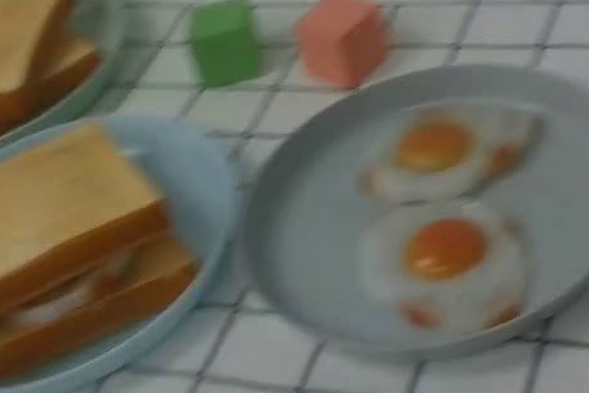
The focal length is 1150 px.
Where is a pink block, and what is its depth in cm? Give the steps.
Pixel: (339, 27)
Edges: (300, 53), (384, 27)
Span in the image = √((384 − 300)² + (53 − 27)²) = 88 px
Actual span ≈ 4.8 cm
Depth = focal length × actual span / span in the image = 1150 × 4.8 / 88 = 62.7 cm
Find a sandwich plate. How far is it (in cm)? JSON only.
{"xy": [170, 148], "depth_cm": 62.2}
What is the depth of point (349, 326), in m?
0.506
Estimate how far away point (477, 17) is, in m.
0.654
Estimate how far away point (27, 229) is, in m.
0.535
